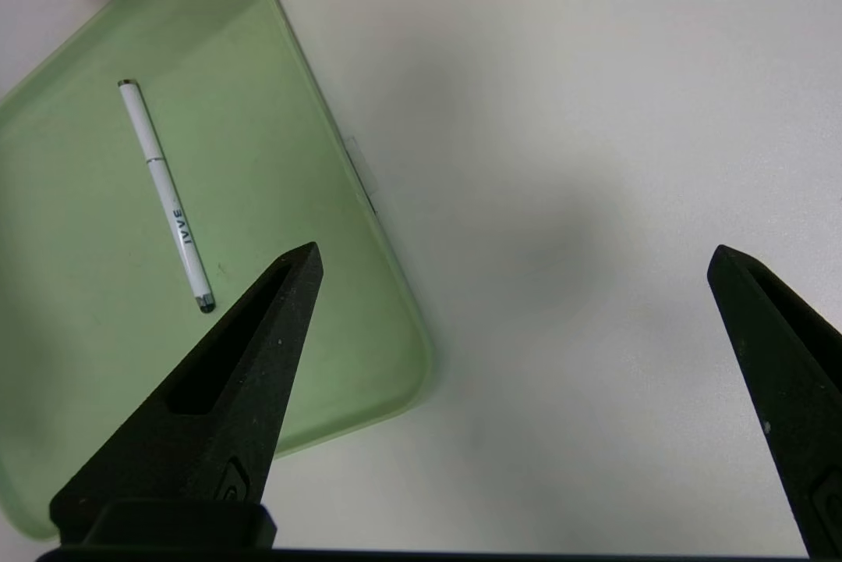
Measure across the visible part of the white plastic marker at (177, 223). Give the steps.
Real size ~ 13.9 cm
Opposite edges: (126, 79), (209, 311)
Size in the image = sqrt((209 - 126)**2 + (311 - 79)**2) = 246 px
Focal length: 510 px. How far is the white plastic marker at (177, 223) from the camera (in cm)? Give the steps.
Distance from the camera = focal length * real size / size in the image = 510 * 13.9 / 246 = 28.8 cm
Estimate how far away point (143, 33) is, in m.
0.285
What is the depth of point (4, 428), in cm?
37.6
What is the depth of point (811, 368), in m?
0.078
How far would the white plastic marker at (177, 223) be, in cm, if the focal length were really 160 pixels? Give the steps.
Distance from the camera = focal length * real size / size in the image = 160 * 13.9 / 246 = 9.0 cm
